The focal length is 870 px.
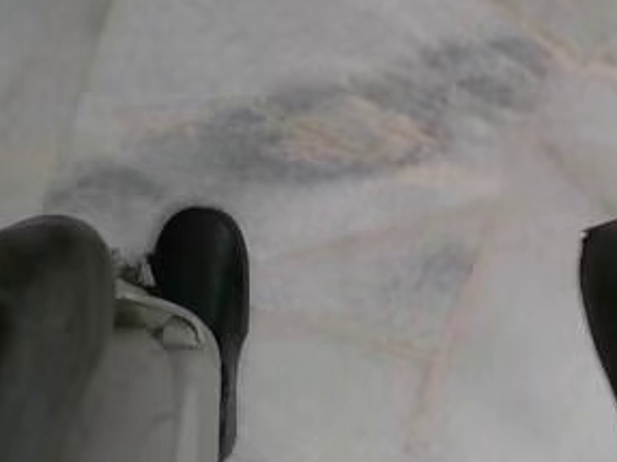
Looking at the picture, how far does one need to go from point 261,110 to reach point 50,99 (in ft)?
0.519

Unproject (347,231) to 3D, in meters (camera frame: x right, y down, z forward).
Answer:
(0.029, 0.000, 0.649)

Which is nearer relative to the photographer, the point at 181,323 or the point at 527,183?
the point at 181,323

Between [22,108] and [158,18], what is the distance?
0.122 m

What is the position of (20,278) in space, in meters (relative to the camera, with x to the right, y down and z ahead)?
(-0.026, 0.004, 0.079)

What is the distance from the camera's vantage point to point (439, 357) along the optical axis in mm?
658

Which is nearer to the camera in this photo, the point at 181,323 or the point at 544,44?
the point at 181,323

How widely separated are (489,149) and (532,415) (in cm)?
20.6

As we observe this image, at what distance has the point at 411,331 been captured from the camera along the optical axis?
0.656 meters

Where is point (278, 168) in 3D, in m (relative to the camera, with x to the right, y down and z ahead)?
(-0.023, -0.046, 0.646)

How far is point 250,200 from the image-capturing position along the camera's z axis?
0.648 m

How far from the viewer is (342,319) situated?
656 millimetres

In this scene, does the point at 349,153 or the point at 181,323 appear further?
the point at 349,153

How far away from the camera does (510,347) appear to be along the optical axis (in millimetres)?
657

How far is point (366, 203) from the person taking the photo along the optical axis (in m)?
0.647

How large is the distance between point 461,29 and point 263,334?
0.273m

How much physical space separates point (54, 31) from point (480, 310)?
1.254ft

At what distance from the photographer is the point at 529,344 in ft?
2.155

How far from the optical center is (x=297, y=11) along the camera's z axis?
2.085 feet

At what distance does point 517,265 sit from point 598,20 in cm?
19.3

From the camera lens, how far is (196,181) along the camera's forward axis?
25.51 inches
